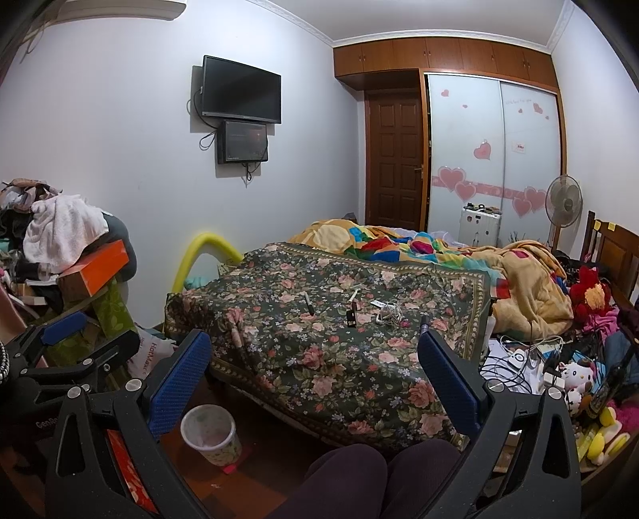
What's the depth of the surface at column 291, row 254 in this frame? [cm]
The surface at column 291, row 254 sits about 107.7 centimeters away.
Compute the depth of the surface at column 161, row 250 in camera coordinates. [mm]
I'd estimate 1204 millimeters.
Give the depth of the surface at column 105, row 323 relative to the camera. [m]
I'd estimate 0.614 meters.
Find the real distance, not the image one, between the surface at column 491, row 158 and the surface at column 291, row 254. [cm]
I get 207.2 centimeters.
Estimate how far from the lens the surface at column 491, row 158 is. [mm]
Somewhere near 1677 millimeters.
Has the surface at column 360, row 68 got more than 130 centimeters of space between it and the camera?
yep
